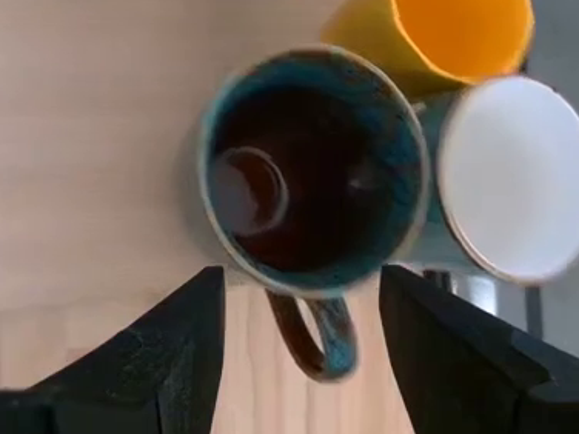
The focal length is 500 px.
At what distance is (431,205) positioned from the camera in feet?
0.73

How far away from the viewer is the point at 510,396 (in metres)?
0.06

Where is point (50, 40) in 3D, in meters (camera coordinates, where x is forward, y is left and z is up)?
(0.266, 0.133, 0.098)

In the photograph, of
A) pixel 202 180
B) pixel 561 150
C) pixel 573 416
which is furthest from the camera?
pixel 561 150

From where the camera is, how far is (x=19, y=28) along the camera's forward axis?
260mm

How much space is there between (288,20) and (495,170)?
0.560 feet

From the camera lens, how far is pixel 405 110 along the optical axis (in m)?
0.21

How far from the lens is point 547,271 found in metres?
0.24

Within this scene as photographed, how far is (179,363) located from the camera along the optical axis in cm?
6.7

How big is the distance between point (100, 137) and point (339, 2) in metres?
0.19

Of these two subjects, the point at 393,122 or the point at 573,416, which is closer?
the point at 573,416

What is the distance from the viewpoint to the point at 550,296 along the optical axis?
1718 millimetres

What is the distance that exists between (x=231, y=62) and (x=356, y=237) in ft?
0.47

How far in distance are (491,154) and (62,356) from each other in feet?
1.13

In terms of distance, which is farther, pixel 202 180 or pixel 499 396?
pixel 202 180

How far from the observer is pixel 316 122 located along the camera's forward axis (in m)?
0.24

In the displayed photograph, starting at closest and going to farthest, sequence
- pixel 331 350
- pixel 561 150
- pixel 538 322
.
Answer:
1. pixel 331 350
2. pixel 561 150
3. pixel 538 322

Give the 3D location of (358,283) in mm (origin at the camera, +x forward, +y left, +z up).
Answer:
(207, -28, -27)

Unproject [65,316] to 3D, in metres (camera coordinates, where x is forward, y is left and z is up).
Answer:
(0.391, 0.179, -0.079)

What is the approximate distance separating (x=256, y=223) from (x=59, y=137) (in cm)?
12.2

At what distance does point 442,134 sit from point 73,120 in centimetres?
19.4

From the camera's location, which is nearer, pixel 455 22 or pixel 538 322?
pixel 455 22

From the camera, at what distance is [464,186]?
222mm
